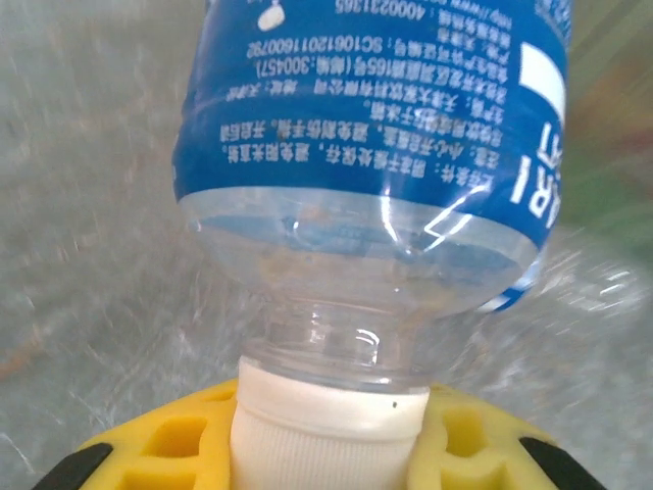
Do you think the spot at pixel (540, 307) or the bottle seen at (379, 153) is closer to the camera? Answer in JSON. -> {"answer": "bottle seen at (379, 153)"}
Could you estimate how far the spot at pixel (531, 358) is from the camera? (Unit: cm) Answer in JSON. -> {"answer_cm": 26}
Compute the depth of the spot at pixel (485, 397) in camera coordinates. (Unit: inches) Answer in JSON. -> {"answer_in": 9}
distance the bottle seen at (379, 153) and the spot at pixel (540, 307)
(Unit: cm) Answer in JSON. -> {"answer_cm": 25}
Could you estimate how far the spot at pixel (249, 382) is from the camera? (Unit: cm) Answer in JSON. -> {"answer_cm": 6}
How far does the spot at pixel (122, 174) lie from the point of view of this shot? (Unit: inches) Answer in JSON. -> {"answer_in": 9}
